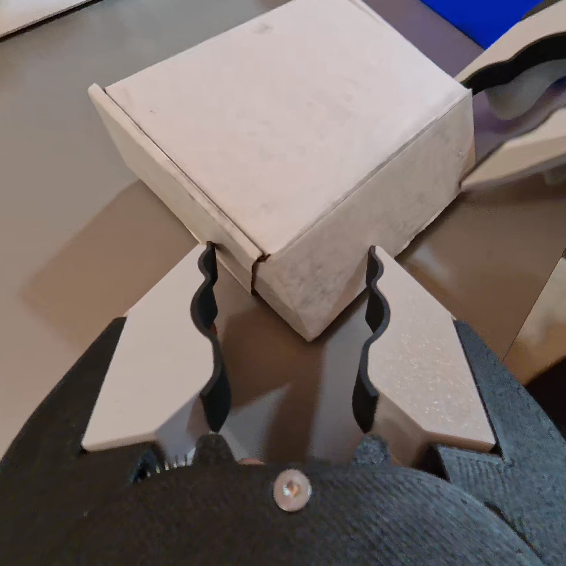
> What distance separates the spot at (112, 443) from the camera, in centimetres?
6.3 cm
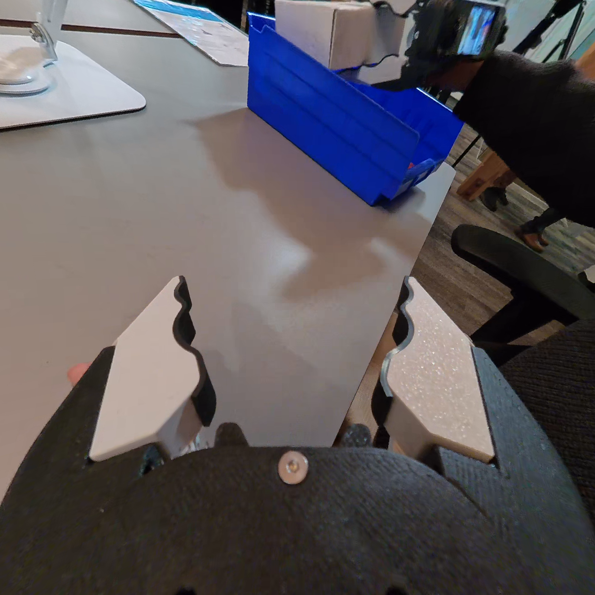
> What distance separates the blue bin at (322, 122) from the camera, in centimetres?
33.6 cm
